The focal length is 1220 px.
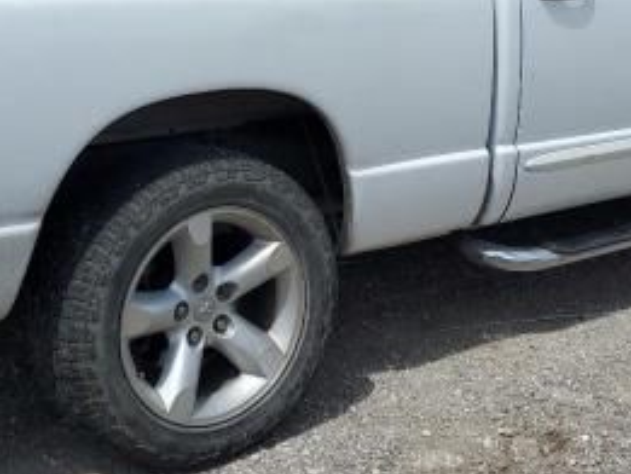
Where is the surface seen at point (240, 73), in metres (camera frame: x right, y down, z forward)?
(-0.19, -0.42, 3.12)

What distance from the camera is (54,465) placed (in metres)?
3.37

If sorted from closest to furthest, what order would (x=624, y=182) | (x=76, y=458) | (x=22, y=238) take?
(x=22, y=238)
(x=76, y=458)
(x=624, y=182)

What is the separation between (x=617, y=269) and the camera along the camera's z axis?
4.98m

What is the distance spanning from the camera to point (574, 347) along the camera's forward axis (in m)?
4.17

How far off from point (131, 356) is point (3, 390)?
0.76 m

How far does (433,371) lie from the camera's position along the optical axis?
3.98 meters

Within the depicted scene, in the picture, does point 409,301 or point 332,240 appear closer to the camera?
point 332,240

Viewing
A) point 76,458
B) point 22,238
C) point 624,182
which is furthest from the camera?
point 624,182

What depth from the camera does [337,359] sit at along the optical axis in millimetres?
4067

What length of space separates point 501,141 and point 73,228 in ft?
4.55

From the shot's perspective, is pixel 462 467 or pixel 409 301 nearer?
pixel 462 467

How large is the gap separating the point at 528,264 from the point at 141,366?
130cm

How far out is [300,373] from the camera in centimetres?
345

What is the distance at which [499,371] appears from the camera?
3975 millimetres

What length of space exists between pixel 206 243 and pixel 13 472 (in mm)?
826

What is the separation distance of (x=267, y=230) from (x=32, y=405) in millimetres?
979

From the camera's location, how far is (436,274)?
4.85m

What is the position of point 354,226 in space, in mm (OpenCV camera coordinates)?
(110, -33, 3525)

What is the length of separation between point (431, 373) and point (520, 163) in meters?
0.73

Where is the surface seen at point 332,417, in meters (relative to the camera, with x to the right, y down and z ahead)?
(0.05, 0.53, 3.65)

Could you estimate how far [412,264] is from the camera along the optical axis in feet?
16.2

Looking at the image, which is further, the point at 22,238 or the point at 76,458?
the point at 76,458
